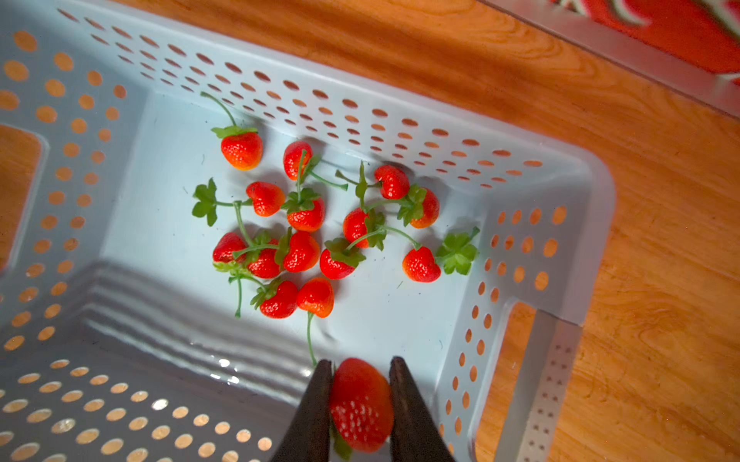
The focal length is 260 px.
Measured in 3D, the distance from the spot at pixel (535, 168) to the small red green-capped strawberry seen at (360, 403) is 4.8 inches.
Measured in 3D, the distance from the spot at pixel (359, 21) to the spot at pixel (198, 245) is 7.9 inches.
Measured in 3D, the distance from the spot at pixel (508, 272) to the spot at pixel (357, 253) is 3.7 inches.
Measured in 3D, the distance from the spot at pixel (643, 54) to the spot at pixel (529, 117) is 3.8 inches.
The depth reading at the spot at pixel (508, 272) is 5.6 inches.
